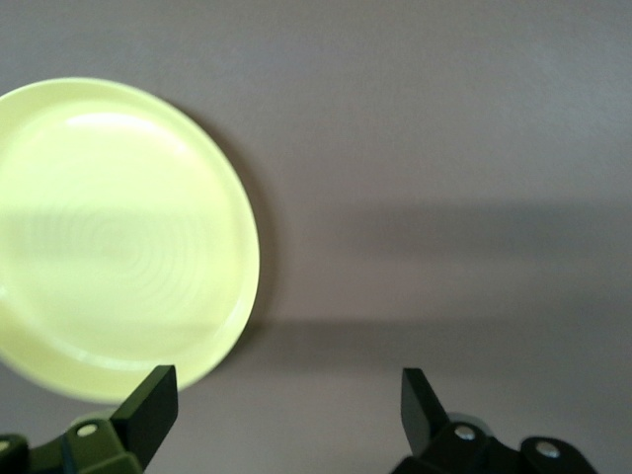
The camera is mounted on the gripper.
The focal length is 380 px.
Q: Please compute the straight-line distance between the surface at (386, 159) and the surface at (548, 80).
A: 9.4 cm
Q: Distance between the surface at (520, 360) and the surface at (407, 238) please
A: 10.5 cm
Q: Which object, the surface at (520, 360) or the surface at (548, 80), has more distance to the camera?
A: The surface at (520, 360)
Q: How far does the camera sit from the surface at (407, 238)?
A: 22.0 cm
